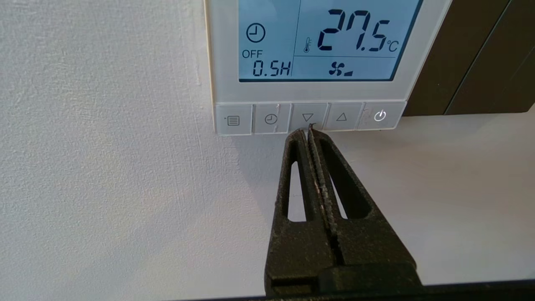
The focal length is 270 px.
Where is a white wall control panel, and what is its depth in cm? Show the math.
Pixel: (317, 94)
Endpoints: (210, 67), (421, 67)
Size in pixels = 421 - 210 = 211 px
Physical size ≈ 8.8 cm
Depth = focal length × physical size / size in pixels = 270 × 8.8 / 211 = 11.3 cm
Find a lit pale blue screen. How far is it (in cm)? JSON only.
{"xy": [326, 39], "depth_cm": 10.2}
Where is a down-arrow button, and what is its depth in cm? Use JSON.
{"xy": [308, 117], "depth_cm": 11.8}
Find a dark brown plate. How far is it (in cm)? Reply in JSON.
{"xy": [476, 59], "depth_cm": 12.2}
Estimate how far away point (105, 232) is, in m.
0.168
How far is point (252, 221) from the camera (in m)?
0.184
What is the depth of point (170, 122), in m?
0.130
